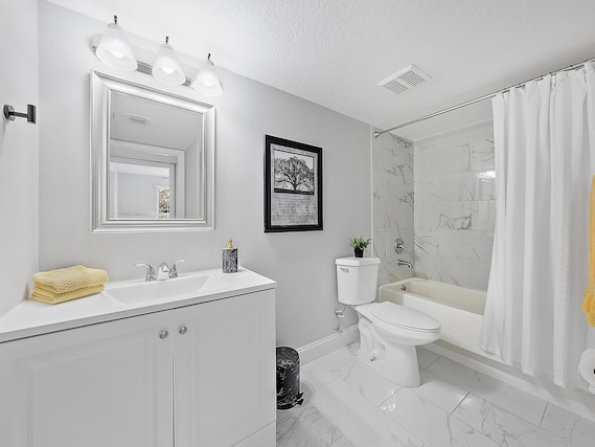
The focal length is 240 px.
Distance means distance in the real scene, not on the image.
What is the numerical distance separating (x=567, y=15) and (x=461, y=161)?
1.46m

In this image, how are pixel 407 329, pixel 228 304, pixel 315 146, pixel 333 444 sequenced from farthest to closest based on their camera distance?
pixel 315 146, pixel 407 329, pixel 333 444, pixel 228 304

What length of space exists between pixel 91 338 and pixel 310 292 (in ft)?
4.81

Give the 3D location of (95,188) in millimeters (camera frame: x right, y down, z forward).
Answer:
(-1009, -172, 1151)

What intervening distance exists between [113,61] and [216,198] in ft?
2.75

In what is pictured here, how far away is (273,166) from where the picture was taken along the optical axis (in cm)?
177

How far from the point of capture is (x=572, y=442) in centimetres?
126

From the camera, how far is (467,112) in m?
2.16

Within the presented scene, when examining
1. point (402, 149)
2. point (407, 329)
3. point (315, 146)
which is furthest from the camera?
point (402, 149)

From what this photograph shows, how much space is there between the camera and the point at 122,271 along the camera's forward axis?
47.7 inches

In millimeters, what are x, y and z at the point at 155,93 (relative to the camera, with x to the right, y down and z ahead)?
(-811, -737, 1318)

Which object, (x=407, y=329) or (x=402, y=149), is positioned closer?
(x=407, y=329)

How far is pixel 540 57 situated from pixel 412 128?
3.57 ft

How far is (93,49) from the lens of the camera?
1.16 m

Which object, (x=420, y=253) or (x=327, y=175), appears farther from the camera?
(x=420, y=253)

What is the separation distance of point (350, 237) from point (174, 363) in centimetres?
175

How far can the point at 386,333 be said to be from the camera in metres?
1.74

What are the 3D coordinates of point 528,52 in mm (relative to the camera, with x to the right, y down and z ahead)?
(1384, -1024, 1442)

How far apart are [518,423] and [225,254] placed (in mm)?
1958

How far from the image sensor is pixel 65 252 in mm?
1085

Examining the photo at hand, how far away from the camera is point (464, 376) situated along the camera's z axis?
5.91ft

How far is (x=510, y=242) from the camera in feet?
5.24

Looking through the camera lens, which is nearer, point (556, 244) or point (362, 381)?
point (556, 244)
